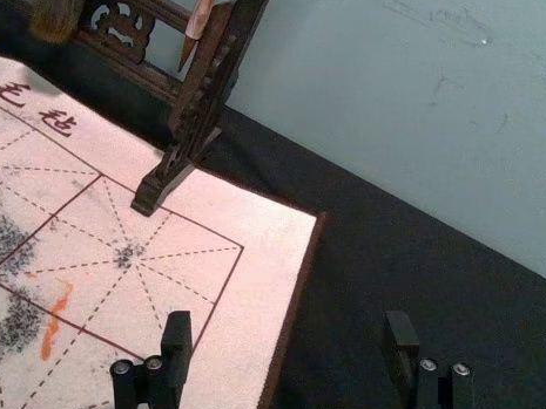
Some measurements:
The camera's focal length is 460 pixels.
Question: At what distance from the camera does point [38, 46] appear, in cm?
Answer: 35.2

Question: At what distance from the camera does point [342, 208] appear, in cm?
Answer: 37.2

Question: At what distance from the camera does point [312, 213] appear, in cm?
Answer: 33.7

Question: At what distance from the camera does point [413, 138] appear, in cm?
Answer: 40.1

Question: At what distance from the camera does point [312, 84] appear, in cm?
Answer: 39.4

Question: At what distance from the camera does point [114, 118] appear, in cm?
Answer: 33.0

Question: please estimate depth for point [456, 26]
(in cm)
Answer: 34.6

